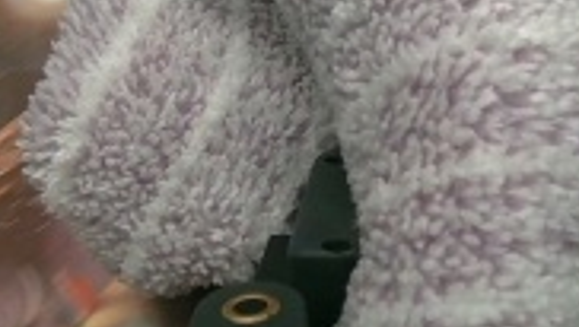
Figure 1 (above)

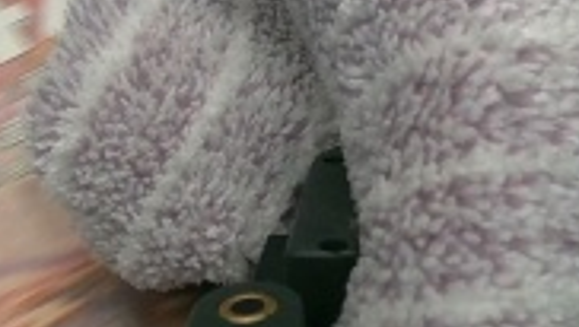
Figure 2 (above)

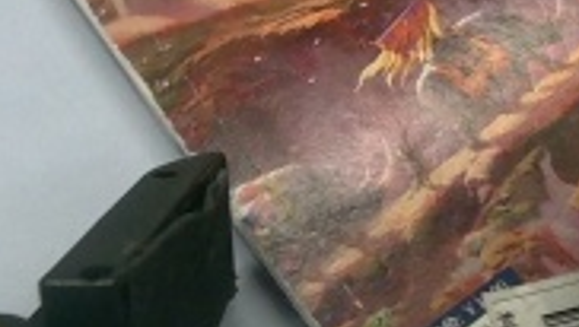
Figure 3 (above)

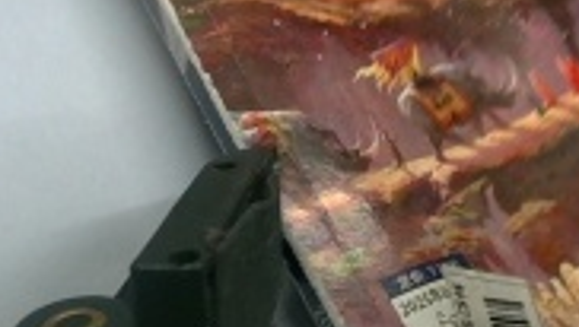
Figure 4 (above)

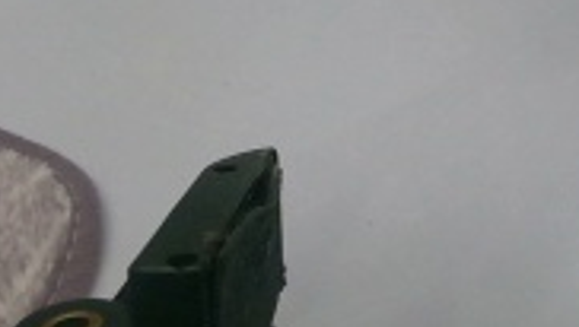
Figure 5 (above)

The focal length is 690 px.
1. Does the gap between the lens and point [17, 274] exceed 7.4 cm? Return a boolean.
True
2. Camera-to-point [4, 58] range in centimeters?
Point [4, 58] sits about 20.0 cm away.
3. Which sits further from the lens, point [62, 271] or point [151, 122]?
I think point [151, 122].
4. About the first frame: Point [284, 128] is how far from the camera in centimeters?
9.0 cm or so.
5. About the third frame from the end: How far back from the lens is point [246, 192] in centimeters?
About 11.3 cm.
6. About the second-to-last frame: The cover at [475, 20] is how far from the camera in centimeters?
Somewhere near 16.2 cm.
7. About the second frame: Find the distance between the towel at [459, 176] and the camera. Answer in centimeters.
6.0 cm from the camera.
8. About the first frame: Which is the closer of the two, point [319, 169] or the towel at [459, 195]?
The towel at [459, 195] is closest.
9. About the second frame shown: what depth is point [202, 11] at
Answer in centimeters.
I'd estimate 9.2 cm.
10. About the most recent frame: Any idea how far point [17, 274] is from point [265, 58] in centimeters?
roughly 8.4 cm
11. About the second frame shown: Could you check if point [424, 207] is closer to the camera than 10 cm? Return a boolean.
True
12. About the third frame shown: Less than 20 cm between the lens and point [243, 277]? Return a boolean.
True
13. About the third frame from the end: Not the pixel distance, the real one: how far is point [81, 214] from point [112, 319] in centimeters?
Looks like 5.4 cm.
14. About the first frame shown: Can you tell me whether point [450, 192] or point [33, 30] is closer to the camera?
Point [450, 192].
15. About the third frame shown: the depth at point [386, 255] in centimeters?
Its depth is about 10.6 cm.
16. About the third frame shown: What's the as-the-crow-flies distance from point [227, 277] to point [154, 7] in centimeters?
Best guess: 5.7 cm.
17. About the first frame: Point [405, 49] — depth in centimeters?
It's 6.4 cm away.
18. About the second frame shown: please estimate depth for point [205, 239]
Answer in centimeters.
9.4 cm or so.
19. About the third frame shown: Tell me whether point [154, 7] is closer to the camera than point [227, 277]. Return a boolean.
False
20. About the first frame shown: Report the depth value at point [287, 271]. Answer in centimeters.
It's roughly 7.7 cm from the lens.
